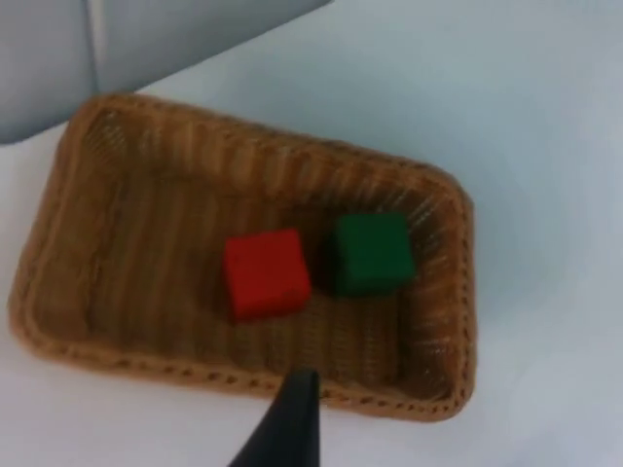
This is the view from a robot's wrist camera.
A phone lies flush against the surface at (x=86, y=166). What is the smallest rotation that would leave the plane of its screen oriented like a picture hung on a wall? 19°
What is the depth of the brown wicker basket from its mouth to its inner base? 6 cm
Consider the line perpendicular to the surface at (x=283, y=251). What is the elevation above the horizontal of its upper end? 89°
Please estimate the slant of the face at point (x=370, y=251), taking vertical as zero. 87°
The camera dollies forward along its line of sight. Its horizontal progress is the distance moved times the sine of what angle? 29°
